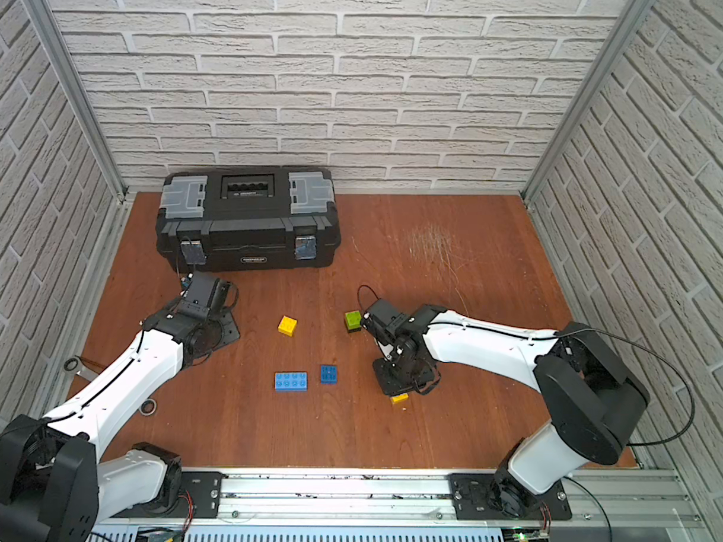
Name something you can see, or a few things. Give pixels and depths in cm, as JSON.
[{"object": "small blue lego brick", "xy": [329, 374], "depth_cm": 88.2}, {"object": "long blue lego brick", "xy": [285, 382], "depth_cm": 87.2}, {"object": "aluminium base rail", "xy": [281, 499], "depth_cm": 77.4}, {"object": "black plastic toolbox", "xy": [244, 219], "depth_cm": 93.4}]
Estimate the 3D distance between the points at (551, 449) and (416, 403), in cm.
32.8
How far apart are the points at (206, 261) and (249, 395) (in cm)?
31.2
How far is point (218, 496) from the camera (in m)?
0.752
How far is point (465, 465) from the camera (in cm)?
79.3
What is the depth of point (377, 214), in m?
1.185
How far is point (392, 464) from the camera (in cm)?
79.6
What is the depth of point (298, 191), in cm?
98.9
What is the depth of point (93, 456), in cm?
41.4
